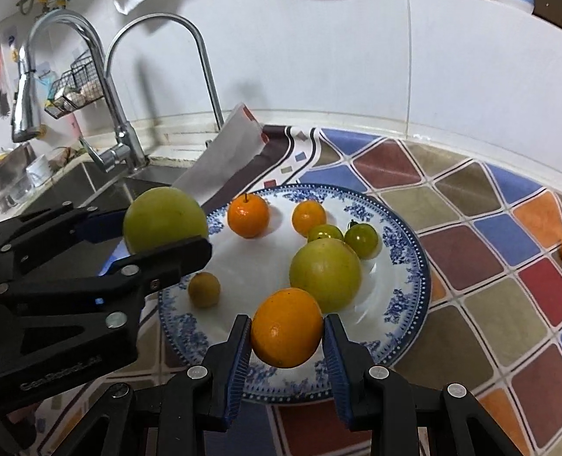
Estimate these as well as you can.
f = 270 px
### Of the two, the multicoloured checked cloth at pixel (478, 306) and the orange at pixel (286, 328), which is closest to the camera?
the orange

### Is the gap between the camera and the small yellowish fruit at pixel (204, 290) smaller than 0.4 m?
yes

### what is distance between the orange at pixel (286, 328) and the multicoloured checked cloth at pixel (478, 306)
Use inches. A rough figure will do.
7 in

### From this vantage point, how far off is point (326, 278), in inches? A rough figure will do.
6 in

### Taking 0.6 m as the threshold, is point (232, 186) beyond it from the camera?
no

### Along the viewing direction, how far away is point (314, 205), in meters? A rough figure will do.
0.24 m

